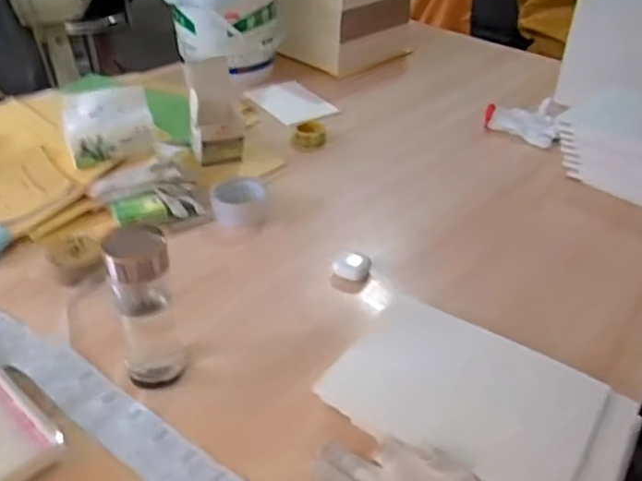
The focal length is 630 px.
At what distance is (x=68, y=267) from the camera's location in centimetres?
83.8

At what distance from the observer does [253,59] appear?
55.42 inches

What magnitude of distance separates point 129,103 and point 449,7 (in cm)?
177.5

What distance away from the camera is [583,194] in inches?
41.20

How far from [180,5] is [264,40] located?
0.194 m

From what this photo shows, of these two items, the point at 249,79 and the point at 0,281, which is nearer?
the point at 0,281

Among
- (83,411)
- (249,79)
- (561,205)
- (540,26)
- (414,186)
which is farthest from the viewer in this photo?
(540,26)

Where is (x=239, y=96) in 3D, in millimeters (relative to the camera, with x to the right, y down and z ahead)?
(-173, -306, 1329)

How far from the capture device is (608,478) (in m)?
0.587

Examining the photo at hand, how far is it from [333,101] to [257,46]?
215 mm

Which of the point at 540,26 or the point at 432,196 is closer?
the point at 432,196

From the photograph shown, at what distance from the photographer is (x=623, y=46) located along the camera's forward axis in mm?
1180

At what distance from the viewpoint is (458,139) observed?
1.213 m

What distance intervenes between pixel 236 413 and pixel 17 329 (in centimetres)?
28.7

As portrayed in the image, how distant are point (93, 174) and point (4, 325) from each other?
32.0 cm

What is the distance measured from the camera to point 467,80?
153.6cm

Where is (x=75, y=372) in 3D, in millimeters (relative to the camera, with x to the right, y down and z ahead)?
(-281, 151, 717)

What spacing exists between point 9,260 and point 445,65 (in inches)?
43.27

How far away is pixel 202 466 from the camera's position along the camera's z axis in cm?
61.8

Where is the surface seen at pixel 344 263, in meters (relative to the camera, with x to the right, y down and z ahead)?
(0.032, 0.032, 0.880)

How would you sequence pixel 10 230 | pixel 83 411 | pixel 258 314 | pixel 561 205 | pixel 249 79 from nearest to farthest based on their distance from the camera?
pixel 83 411 < pixel 258 314 < pixel 10 230 < pixel 561 205 < pixel 249 79

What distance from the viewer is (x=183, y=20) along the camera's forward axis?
1357 mm
